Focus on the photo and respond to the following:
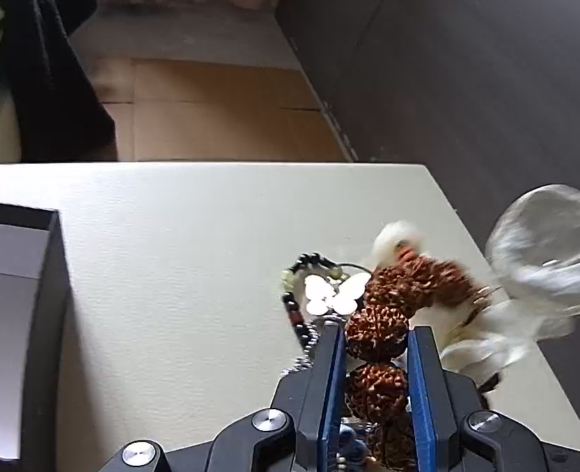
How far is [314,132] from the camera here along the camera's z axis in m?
1.114

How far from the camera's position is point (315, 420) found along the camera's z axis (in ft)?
0.268

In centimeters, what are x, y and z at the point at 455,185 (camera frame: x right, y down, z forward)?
(30.9, -9.6, 75.7)

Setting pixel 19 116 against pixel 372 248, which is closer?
pixel 372 248

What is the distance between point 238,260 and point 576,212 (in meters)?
0.187

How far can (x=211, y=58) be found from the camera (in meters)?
1.210

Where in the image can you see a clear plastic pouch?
[562,262]

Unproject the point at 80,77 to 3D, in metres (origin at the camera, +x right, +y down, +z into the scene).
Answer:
(-0.385, -0.271, 0.663)

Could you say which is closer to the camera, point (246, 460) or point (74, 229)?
point (246, 460)

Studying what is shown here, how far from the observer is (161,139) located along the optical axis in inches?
36.72

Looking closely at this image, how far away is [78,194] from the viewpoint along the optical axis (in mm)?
248

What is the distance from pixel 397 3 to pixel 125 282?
921 mm

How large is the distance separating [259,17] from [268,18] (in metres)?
0.039

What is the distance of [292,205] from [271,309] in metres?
0.085

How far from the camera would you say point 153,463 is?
7.1cm

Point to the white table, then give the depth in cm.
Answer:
[176,300], 22.6 cm

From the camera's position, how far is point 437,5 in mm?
758

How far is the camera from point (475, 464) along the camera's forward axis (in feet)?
0.221

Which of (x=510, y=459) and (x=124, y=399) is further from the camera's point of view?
(x=124, y=399)
